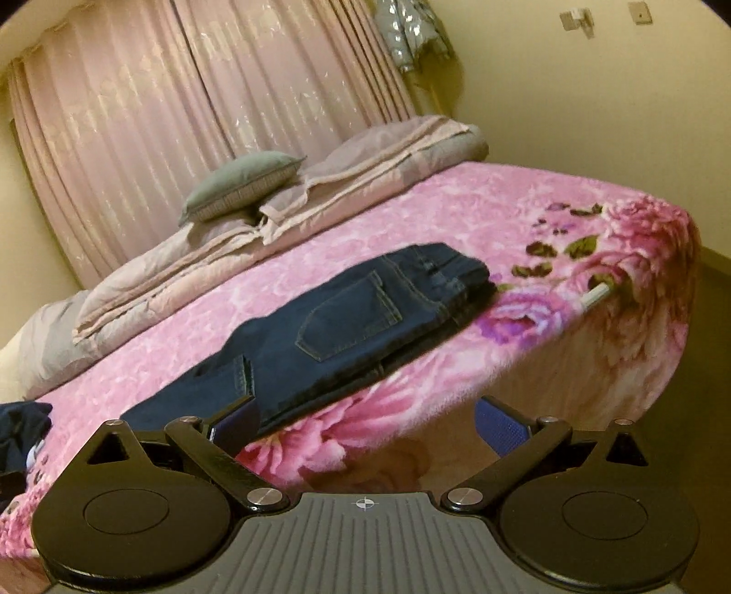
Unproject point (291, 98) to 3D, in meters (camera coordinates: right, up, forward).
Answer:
(-0.407, 1.236, 1.671)

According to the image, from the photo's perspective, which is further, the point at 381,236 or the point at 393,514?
the point at 381,236

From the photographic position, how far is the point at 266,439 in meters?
0.34

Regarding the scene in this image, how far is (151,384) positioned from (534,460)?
0.71 meters

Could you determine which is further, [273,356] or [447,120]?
[447,120]

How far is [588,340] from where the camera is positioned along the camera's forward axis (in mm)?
320

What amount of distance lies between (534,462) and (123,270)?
1.24m

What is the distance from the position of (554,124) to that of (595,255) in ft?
5.04

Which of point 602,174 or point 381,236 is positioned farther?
point 602,174

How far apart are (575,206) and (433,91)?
1.84 m

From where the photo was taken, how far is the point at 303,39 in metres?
1.50

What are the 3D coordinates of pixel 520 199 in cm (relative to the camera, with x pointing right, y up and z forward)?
(32.1, 22.7, 61.1)

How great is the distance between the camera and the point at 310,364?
0.39m

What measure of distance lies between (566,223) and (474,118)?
5.812ft

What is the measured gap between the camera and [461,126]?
0.99m

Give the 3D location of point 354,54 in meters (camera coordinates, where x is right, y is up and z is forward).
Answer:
(-0.045, 1.545, 1.615)

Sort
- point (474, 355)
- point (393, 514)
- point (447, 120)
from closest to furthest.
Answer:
point (393, 514) < point (474, 355) < point (447, 120)

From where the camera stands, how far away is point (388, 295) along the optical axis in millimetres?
431

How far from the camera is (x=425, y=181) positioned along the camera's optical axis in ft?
3.16

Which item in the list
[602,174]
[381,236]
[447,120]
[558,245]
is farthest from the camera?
[602,174]

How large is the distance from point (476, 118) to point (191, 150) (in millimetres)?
1738

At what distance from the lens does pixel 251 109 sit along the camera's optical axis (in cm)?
163.8

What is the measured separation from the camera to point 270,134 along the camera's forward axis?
1736mm
